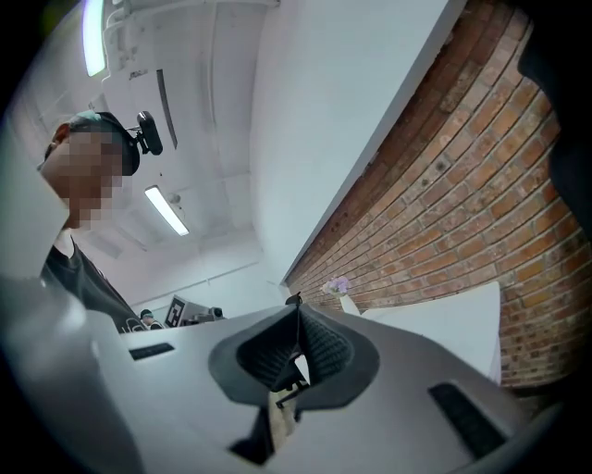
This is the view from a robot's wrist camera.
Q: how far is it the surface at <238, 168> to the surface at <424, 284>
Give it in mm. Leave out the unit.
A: 2581
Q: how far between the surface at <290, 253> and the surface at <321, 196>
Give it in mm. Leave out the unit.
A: 915
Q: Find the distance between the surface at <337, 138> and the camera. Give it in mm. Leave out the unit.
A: 547
